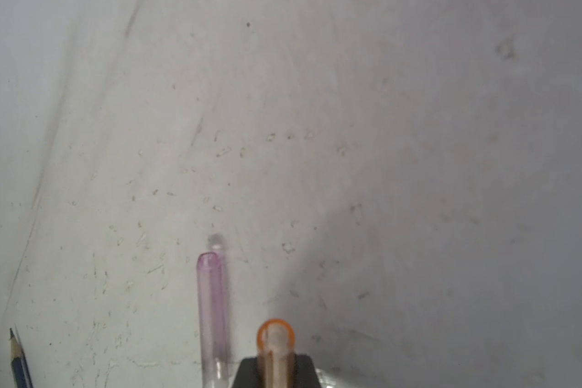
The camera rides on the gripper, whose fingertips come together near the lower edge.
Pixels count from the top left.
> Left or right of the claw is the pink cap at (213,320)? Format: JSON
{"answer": "left"}
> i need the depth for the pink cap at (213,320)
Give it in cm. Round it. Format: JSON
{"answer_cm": 11}
